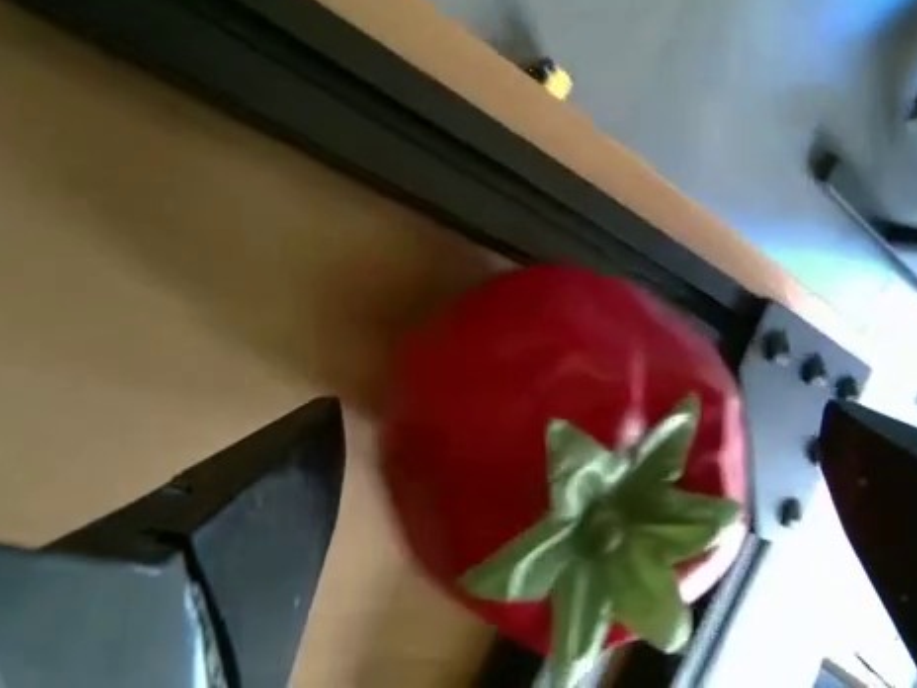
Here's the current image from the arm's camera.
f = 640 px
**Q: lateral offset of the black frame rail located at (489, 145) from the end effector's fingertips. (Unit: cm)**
left 1.8

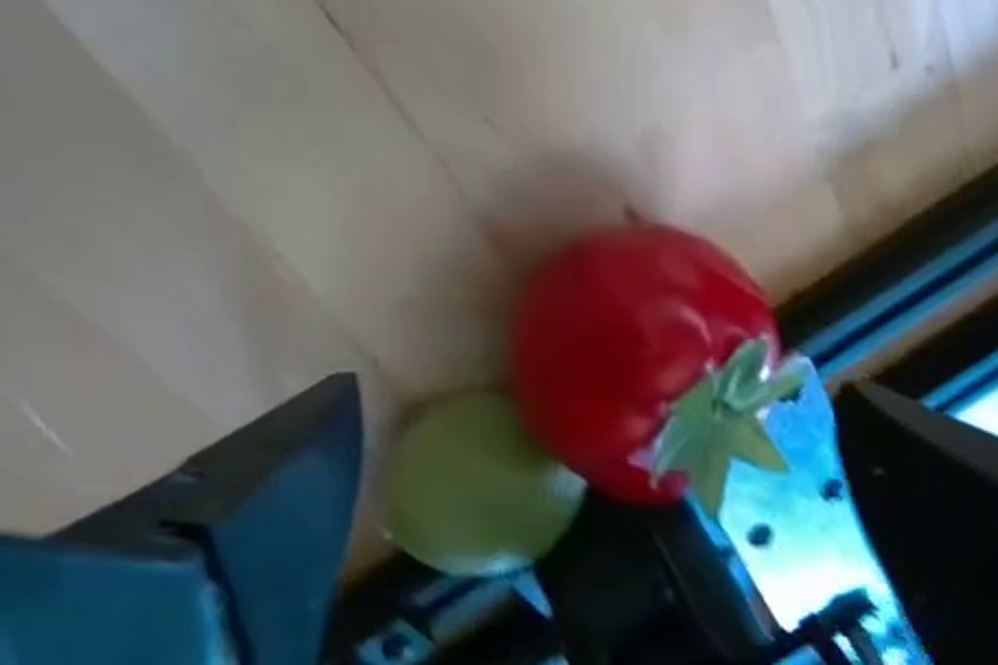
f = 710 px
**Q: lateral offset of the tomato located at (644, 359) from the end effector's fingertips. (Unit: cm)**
right 1.1

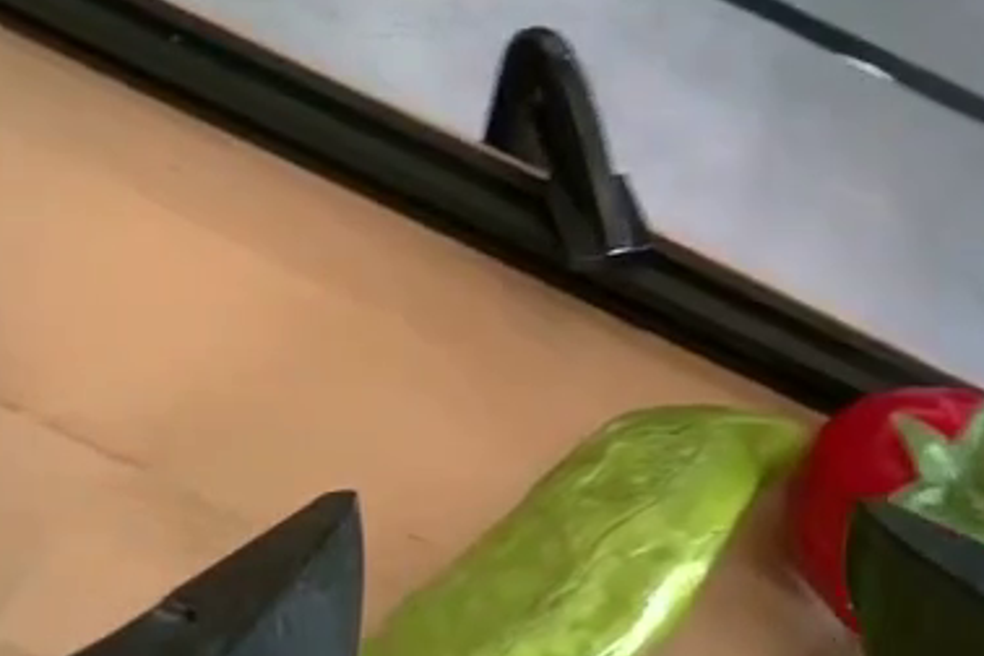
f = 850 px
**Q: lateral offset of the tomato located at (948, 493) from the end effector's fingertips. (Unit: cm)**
right 8.4

